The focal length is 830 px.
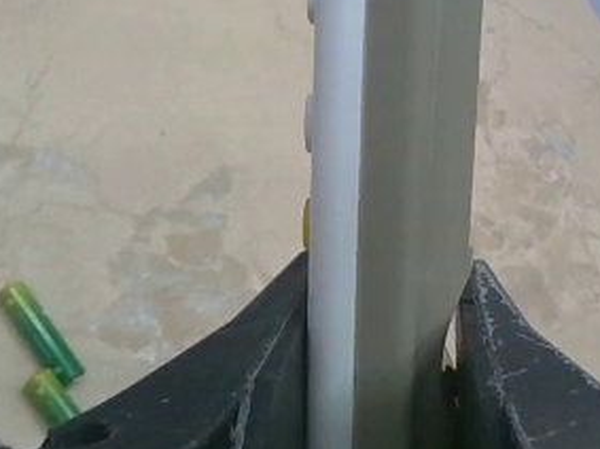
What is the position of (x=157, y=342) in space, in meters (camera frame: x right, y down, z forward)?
(-0.056, 0.047, 0.359)

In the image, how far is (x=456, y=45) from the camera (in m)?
0.103

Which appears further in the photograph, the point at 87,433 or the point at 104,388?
the point at 104,388

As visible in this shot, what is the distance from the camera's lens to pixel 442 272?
110mm

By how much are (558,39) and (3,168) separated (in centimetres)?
53.5

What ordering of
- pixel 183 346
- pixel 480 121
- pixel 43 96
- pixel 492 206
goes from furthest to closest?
pixel 480 121
pixel 492 206
pixel 43 96
pixel 183 346

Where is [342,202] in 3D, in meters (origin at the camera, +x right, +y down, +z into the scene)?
(0.005, -0.003, 0.100)

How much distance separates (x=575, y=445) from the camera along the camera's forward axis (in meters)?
0.072

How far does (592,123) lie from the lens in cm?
68.0

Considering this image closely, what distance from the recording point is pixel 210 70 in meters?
0.458

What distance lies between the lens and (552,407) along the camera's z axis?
83 mm

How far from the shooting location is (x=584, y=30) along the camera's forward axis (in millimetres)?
773

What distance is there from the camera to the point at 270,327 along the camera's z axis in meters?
0.111

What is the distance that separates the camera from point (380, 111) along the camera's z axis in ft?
0.317

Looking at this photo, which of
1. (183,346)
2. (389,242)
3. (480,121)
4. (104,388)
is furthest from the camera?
(480,121)

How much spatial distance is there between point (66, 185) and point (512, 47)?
1.383 ft

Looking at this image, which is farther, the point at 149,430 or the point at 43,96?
the point at 43,96

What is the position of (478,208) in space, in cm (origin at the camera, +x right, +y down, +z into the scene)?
(11.5, -1.0, 52.6)

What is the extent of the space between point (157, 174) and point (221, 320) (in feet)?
0.251

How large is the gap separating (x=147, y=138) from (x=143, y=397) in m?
0.329

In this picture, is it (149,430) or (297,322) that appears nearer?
(149,430)

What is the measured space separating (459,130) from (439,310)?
0.96 inches

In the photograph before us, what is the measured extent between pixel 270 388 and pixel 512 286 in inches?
17.00
